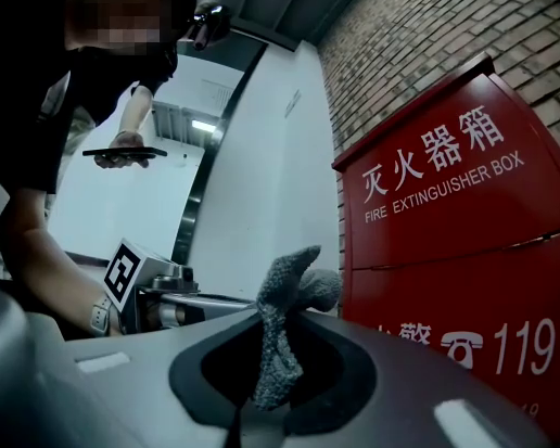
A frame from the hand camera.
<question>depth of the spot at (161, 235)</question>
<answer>From where the picture was taken, the spot at (161, 235) is about 2.777 metres away.</answer>
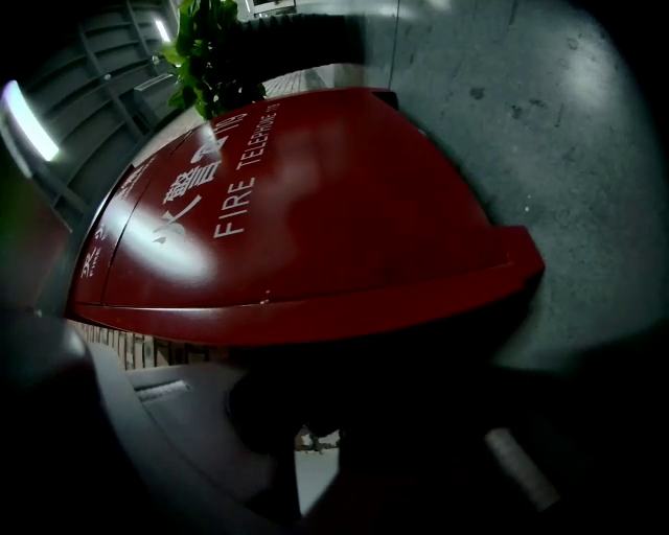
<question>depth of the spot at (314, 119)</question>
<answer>From where the picture was taken, the spot at (314, 119) is about 0.119 metres away.</answer>
